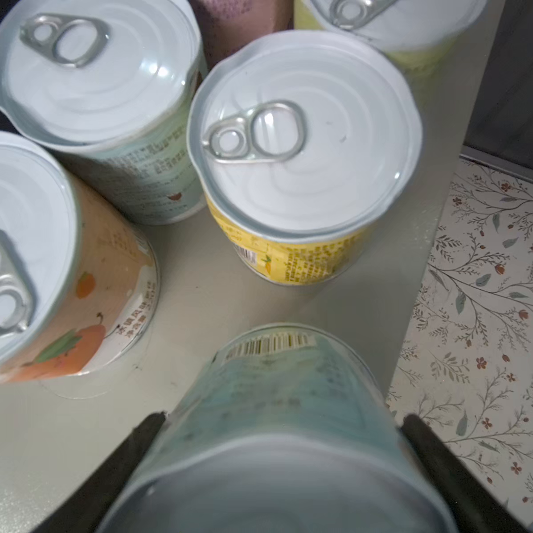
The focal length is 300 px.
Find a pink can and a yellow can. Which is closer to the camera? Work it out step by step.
Pink can: pixel (232, 21), depth ≈ 13.3 cm
Yellow can: pixel (303, 132), depth ≈ 9.7 cm
Compare the depths: 9.7 < 13.3
Answer: yellow can
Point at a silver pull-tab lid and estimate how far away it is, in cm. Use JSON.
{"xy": [9, 283], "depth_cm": 8.7}
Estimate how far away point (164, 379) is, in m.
0.137
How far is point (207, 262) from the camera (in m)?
0.151
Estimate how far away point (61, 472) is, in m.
0.128
